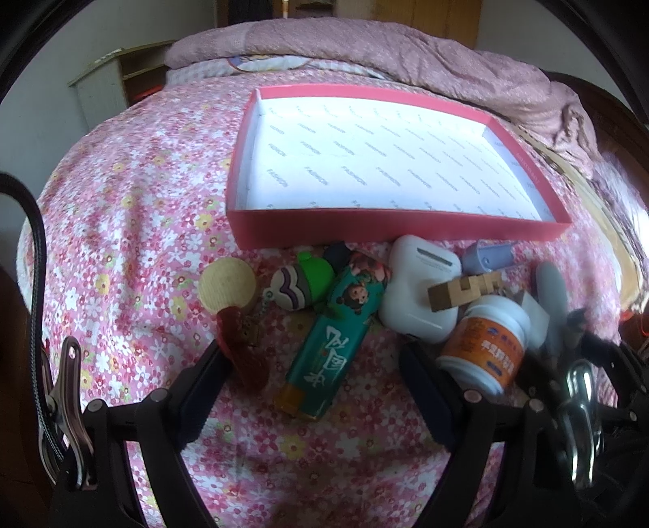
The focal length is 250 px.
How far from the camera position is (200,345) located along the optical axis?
4.39 inches

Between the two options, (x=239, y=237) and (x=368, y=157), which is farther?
(x=368, y=157)

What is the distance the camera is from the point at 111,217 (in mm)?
126

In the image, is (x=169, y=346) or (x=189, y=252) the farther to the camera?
(x=189, y=252)

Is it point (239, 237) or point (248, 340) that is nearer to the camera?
point (248, 340)

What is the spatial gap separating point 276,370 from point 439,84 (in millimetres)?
812

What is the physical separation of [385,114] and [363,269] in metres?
0.193

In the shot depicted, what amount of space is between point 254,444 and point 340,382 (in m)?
0.049

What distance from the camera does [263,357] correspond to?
11.0cm

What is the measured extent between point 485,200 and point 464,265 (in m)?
0.089

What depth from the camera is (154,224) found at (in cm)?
14.5

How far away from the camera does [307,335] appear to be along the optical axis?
107 mm

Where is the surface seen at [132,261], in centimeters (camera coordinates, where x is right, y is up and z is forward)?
(-11.2, 1.0, 12.2)

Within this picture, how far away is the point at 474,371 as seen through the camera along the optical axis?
0.078 meters

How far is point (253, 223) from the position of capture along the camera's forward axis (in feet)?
0.383

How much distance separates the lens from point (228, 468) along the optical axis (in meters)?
0.083

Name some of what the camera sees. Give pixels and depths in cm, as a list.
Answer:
- flowered bedspread [122, 228]: 12.1 cm
- round beige disc [227, 282]: 11.6 cm
- orange-labelled pill bottle [487, 341]: 8.3 cm
- white earbud case [422, 293]: 10.8 cm
- red tray [398, 228]: 12.6 cm
- green lighter [333, 345]: 10.1 cm

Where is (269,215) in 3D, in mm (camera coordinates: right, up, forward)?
(-21, 29, 111)
